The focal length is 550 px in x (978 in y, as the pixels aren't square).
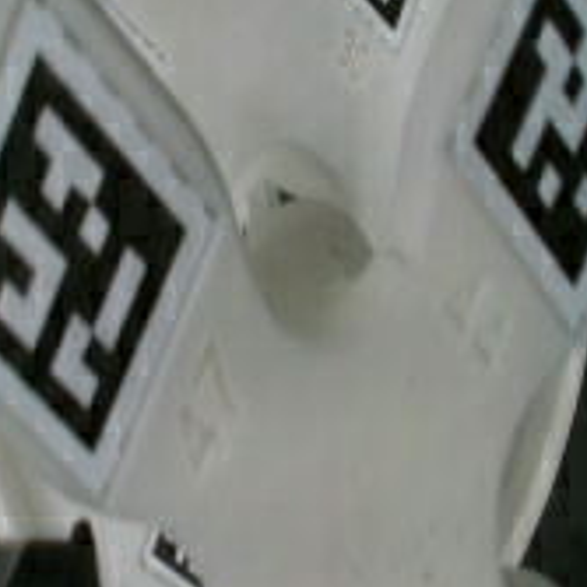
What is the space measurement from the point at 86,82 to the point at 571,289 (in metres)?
0.066

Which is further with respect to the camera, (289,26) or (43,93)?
(289,26)

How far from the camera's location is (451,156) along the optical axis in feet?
0.241

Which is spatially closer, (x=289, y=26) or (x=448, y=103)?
(x=448, y=103)

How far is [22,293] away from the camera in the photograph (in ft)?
0.228

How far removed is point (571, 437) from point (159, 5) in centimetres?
16.9

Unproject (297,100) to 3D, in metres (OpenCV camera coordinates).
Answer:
(0.001, -0.034, 0.175)

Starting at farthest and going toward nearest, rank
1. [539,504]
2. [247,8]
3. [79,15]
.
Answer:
[539,504] → [247,8] → [79,15]

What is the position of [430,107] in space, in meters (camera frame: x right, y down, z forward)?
(0.018, -0.014, 0.073)

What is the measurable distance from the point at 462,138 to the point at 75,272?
0.167 feet

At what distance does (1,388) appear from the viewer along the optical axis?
0.232 ft

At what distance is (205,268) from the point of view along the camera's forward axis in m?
0.073

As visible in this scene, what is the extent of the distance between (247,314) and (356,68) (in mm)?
111

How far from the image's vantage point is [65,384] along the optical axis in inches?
2.83

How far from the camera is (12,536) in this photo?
0.609 feet

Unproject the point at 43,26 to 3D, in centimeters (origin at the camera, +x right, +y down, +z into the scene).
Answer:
(-2.9, -1.8, 6.5)

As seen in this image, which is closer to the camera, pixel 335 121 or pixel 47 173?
pixel 47 173

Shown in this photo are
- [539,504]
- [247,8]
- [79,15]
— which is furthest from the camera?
[539,504]

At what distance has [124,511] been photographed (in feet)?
0.251

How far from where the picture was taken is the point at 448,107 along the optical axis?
0.238ft

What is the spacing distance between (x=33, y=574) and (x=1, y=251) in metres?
0.024

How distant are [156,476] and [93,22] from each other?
0.034m

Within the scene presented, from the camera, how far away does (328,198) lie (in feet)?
0.591
